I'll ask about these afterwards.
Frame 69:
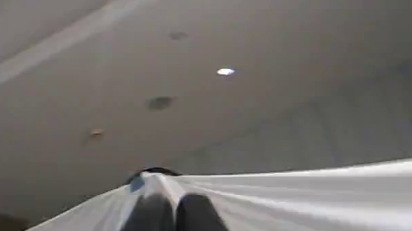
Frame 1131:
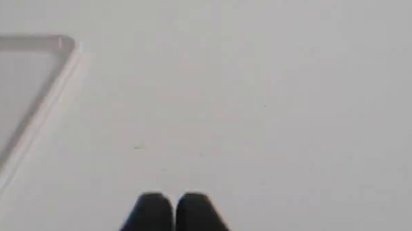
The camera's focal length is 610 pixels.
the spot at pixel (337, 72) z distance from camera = 48.0 cm.
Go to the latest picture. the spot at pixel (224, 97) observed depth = 46.0 cm.
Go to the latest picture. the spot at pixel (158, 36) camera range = 54.2 cm.
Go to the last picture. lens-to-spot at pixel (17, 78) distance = 49.5 cm.
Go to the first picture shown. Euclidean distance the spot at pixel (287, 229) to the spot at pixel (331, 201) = 9.6 cm.
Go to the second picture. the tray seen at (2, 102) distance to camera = 46.6 cm.
